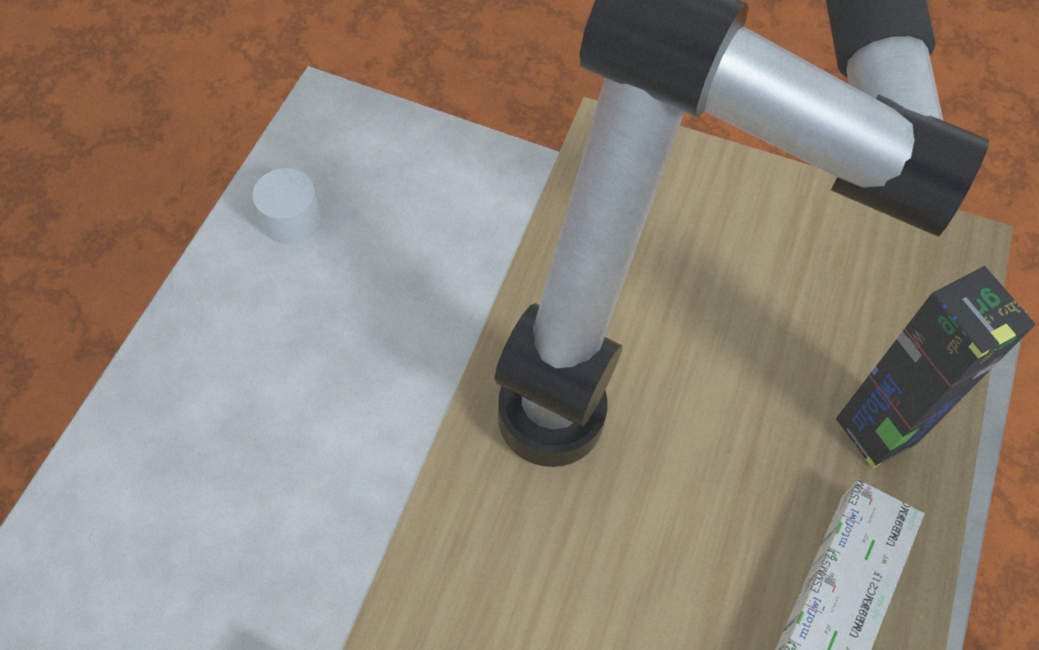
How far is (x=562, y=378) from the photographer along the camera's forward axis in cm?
64.6

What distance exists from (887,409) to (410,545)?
0.34m

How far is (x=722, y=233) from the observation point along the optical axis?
2.750ft

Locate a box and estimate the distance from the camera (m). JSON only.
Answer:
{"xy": [933, 365], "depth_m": 0.626}

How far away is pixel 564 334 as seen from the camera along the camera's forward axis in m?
0.63

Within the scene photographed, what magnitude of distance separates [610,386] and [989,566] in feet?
3.72

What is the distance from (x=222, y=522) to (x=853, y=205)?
0.56m

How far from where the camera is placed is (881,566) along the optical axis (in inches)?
26.52

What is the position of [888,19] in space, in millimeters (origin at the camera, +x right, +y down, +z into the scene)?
(208, -172, 580)

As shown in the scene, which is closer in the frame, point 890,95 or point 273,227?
point 890,95

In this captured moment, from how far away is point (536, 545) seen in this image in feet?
2.33

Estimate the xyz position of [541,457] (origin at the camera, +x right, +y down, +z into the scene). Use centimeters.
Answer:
(1.5, 9.3, 72.1)

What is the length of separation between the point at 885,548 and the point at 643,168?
1.050 feet

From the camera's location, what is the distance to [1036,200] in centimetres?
196.0

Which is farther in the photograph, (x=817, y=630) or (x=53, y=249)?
(x=53, y=249)

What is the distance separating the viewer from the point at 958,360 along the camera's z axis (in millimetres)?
603

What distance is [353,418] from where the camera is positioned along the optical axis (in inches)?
29.65

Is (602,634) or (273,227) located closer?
(602,634)
